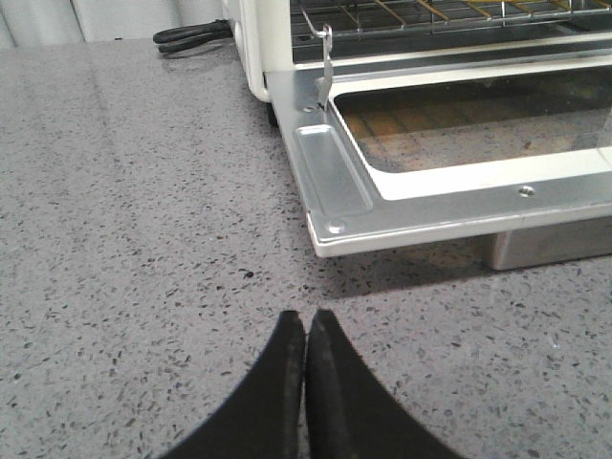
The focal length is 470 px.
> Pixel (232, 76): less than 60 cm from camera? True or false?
True
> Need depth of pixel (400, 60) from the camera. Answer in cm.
~32.4 cm
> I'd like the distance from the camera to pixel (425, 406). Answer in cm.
~14.5 cm
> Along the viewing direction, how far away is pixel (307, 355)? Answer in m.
~0.094 m
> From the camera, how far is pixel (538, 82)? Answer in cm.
~31.3 cm
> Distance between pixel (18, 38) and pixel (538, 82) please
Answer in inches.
~21.7 in
